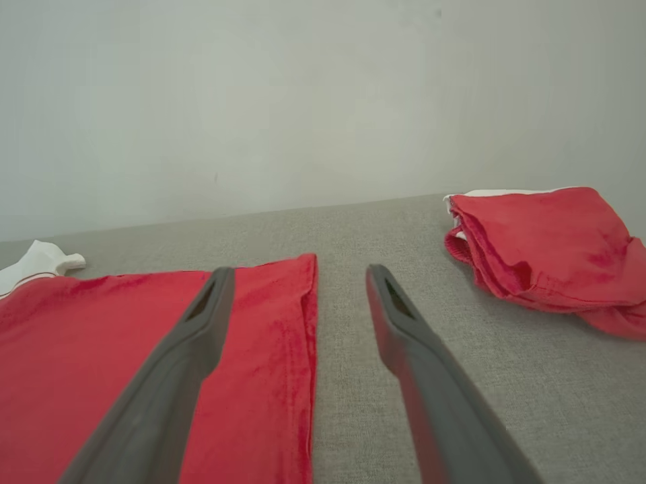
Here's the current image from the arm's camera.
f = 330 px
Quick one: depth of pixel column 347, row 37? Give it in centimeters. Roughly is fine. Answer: 48
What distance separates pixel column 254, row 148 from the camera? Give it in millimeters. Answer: 567
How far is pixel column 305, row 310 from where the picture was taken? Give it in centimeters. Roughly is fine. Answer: 27
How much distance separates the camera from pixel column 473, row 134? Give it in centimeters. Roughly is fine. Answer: 55
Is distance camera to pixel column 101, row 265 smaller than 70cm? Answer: yes
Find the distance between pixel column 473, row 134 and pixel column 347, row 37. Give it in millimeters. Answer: 256
